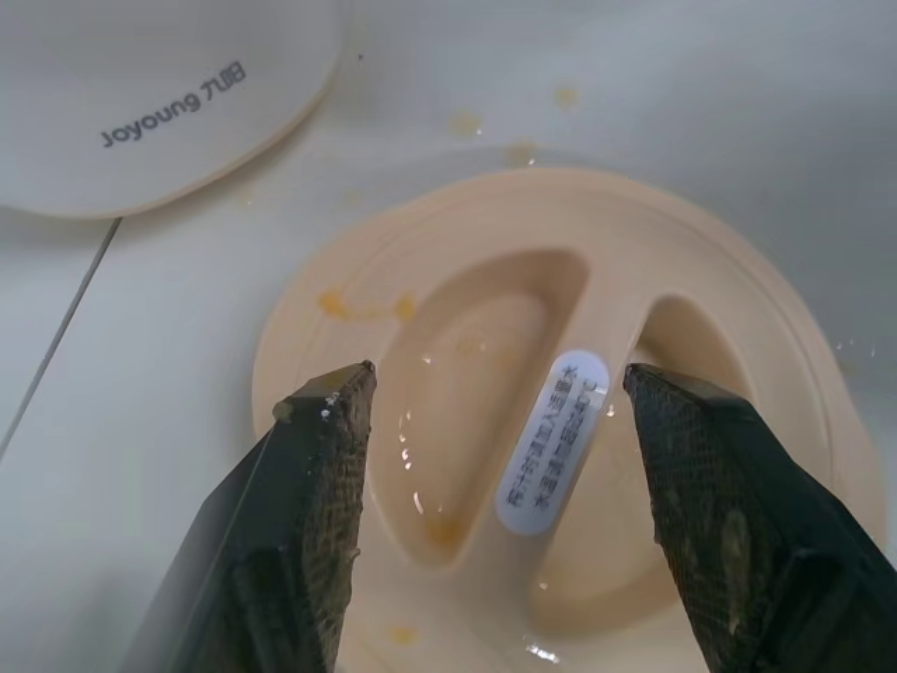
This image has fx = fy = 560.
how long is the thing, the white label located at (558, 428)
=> About 4.0 cm.
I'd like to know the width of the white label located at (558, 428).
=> About 1.3 cm.
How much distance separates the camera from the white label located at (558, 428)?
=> About 11.2 cm.
